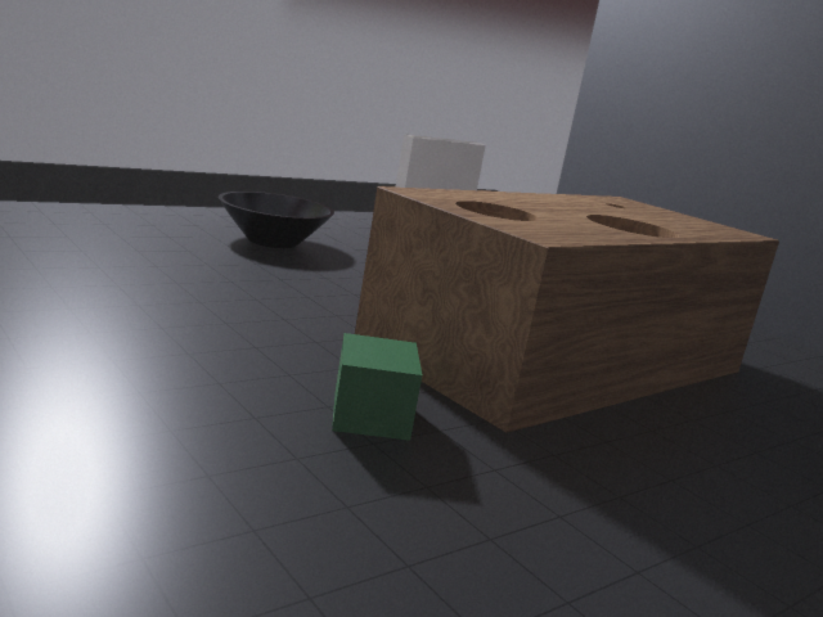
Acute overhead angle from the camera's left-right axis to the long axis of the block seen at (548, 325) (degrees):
41
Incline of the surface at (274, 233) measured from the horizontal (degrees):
48
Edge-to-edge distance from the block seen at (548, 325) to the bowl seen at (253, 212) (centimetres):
14.0
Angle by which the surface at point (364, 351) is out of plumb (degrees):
90
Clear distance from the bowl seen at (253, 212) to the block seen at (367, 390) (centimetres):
21.2
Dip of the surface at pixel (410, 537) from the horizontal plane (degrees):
0
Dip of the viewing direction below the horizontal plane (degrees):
17
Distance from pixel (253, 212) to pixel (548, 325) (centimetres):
26.2
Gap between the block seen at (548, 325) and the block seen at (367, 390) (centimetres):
2.2
